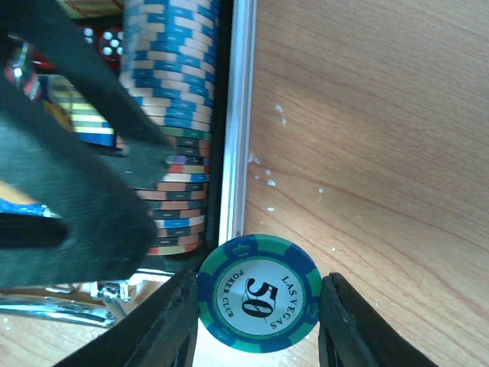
For the fingers to line up with the chip at <259, 282>, the hand should shift 0.1 cm to the left.
